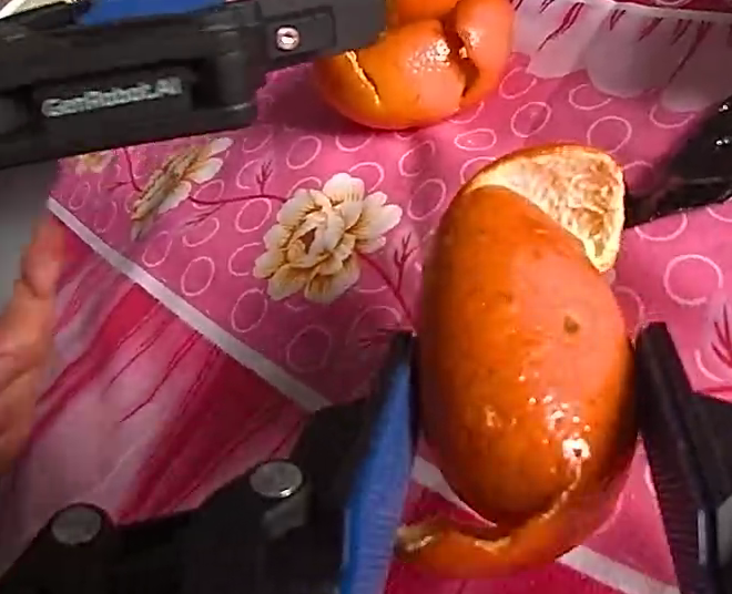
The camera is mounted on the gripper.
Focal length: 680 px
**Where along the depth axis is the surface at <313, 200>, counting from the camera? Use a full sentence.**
As far as I can tell, the surface at <313, 200> is 22.9 cm from the camera.

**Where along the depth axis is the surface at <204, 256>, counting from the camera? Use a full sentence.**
As far as I can tell, the surface at <204, 256> is 23.4 cm from the camera.

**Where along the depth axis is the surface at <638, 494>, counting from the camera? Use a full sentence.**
As far as I can tell, the surface at <638, 494> is 13.1 cm from the camera.

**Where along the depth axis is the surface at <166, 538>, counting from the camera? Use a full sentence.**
As far as I can tell, the surface at <166, 538> is 8.4 cm from the camera.

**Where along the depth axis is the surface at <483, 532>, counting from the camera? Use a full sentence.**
As far as I can tell, the surface at <483, 532> is 10.2 cm from the camera.

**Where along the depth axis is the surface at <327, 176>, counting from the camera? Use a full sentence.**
As far as I can tell, the surface at <327, 176> is 23.2 cm from the camera.

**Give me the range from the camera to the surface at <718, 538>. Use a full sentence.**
In this image, the depth of the surface at <718, 538> is roughly 7.0 cm.

